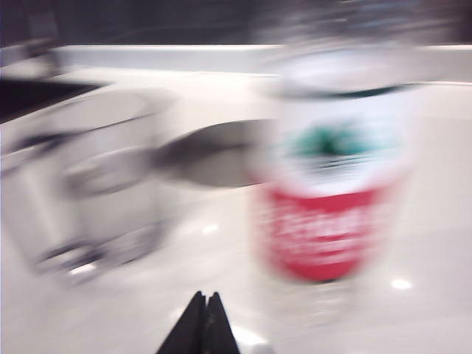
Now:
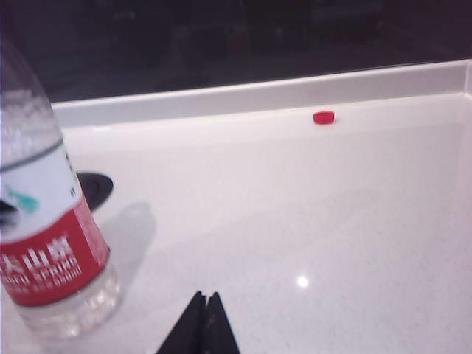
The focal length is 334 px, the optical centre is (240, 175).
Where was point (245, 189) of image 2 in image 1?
out of view
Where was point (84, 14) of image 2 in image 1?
out of view
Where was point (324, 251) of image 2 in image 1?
out of view
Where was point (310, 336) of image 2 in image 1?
out of view
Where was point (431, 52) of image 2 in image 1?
out of view
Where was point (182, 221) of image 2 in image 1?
[410, 214]
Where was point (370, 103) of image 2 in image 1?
out of view
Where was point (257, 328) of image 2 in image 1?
out of view
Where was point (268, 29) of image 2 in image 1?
out of view
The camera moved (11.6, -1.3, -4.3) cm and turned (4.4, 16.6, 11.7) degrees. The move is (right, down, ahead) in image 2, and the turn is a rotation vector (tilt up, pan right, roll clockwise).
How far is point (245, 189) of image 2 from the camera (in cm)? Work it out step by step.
In image 1: out of view, so can't triangulate
Depth by eye ≈ 38.1 cm
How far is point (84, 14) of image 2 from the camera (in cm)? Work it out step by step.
In image 1: out of view, so can't triangulate
Depth by eye ≈ 61.3 cm
